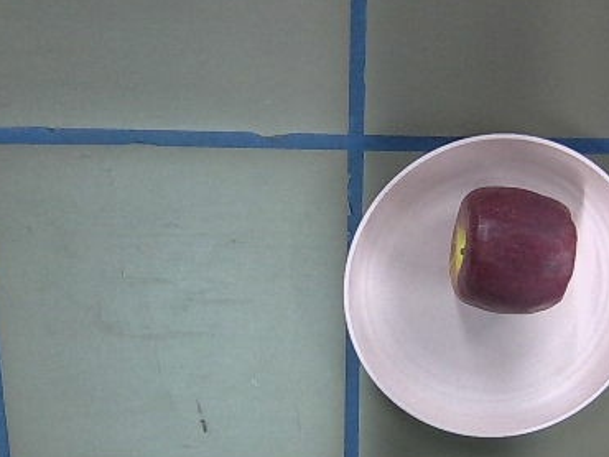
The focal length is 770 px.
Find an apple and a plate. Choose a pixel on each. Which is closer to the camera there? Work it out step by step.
Apple: pixel (514, 247), depth: about 43.1 cm
Plate: pixel (473, 370), depth: about 52.8 cm
Compare the depths: 43.1 < 52.8
Answer: apple
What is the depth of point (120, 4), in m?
0.462
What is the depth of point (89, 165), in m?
0.485
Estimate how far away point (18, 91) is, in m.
0.472
